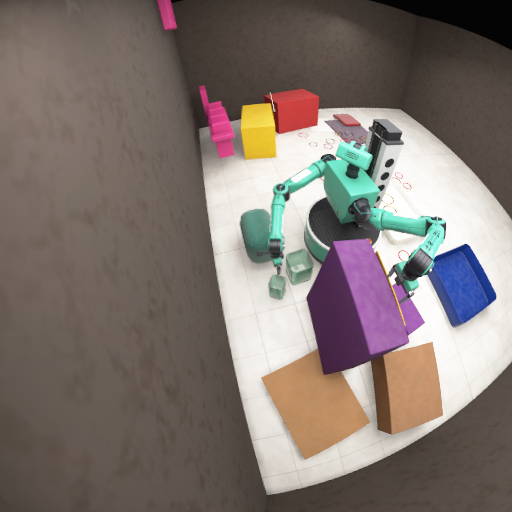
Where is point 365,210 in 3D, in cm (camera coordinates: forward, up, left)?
(110.1, 23.6, -56.9)

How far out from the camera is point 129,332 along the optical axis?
0.380 meters

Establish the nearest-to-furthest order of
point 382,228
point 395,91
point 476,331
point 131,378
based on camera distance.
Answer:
1. point 131,378
2. point 382,228
3. point 476,331
4. point 395,91

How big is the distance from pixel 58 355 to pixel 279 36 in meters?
3.654

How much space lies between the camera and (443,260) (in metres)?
1.598

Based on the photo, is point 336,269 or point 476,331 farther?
point 476,331

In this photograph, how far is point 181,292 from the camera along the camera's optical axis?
0.779 meters

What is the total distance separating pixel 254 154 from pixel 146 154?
1974 mm

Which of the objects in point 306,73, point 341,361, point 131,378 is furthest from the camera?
point 306,73

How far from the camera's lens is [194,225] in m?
1.318

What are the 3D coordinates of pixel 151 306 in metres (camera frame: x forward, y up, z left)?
(0.511, -0.121, 0.251)

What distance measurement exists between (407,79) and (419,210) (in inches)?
123.92

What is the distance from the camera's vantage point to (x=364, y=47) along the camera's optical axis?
7.437ft

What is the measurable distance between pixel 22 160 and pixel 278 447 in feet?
5.359

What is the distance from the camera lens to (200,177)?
6.948 ft

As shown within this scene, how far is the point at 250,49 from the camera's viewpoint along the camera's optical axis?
223.5 centimetres

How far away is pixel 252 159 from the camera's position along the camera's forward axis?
2.510 meters

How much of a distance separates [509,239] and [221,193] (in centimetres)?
350.6

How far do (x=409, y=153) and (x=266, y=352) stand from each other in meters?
3.014

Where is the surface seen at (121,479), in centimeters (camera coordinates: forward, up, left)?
(17.7, -31.5, 18.9)

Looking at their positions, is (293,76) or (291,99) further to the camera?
(293,76)

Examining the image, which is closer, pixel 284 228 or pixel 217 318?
pixel 217 318

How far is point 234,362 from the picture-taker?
140.1 cm
